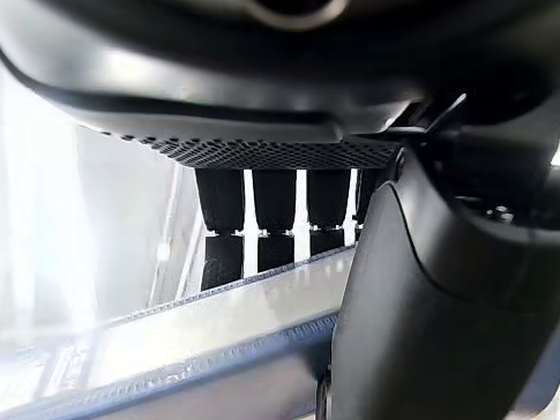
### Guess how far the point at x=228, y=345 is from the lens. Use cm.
9.2 centimeters

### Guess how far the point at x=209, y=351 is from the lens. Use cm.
9.3 centimeters

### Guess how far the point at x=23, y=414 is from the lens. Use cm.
9.6 centimeters

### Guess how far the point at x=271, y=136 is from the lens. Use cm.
7.0 centimeters

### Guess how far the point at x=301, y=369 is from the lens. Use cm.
8.8 centimeters

